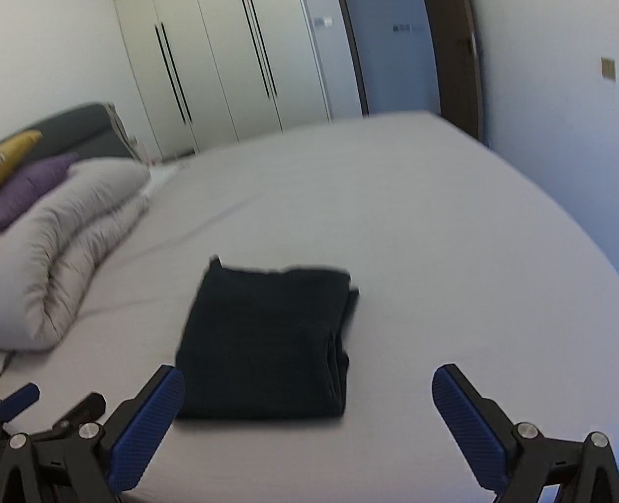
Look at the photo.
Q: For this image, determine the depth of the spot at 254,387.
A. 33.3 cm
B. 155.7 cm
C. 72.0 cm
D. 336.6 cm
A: A
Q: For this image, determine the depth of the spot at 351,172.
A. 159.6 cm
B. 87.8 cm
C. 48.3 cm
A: B
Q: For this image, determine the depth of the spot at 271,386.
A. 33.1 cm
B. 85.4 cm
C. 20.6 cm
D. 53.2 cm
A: A
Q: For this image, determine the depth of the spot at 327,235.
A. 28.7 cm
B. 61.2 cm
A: B
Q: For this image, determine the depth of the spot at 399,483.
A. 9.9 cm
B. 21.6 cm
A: B
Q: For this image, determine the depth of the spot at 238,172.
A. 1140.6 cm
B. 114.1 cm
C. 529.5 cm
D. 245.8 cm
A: B
